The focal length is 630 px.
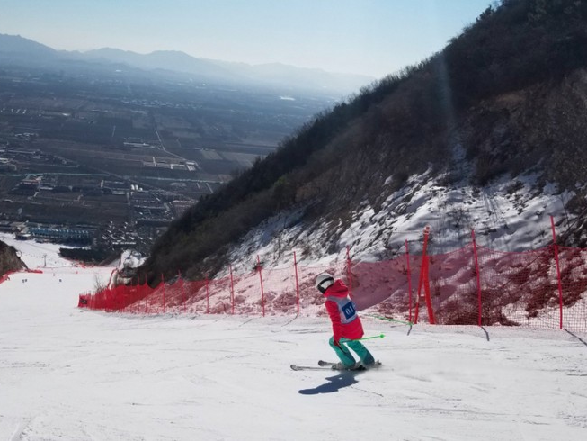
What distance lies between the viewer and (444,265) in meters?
14.5

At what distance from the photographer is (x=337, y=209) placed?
2477 centimetres

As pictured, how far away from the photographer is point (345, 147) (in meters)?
29.9

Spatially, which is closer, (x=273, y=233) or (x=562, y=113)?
(x=562, y=113)

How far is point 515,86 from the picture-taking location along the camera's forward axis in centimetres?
2283

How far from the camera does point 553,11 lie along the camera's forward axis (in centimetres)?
2608

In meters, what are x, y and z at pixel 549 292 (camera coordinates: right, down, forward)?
(4.61, 1.29, 11.40)

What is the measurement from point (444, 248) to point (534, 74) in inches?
372

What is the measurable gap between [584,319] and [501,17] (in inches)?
877

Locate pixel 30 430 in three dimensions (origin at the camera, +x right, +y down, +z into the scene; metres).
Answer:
(-2.65, 2.11, 6.23)

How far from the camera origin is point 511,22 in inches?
1098

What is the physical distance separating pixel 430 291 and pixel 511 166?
789cm

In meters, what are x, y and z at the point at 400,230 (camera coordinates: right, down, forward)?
(3.12, 0.30, 18.35)

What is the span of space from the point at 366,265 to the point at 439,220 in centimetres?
334

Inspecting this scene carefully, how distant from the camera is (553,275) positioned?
39.2 feet

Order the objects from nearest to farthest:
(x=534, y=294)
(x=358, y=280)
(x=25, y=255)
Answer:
(x=534, y=294) → (x=358, y=280) → (x=25, y=255)

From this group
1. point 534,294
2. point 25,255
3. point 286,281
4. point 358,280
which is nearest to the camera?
point 534,294

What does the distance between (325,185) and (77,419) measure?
2170cm

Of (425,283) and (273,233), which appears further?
(273,233)

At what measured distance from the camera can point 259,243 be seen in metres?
26.7

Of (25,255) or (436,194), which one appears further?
(25,255)

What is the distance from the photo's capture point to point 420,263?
15.1 meters

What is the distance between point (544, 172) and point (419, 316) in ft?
25.4
